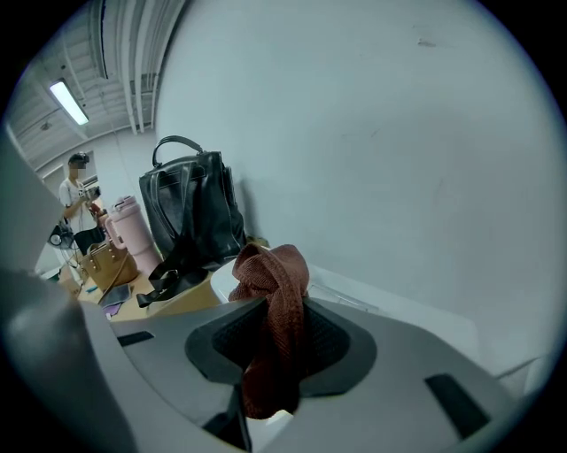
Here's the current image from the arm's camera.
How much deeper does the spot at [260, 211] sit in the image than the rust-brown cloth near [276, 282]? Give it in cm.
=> 29.0 centimeters
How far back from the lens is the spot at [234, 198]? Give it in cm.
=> 34.3 centimeters
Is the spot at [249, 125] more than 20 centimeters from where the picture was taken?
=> yes
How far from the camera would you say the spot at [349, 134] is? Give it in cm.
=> 16.8 centimeters
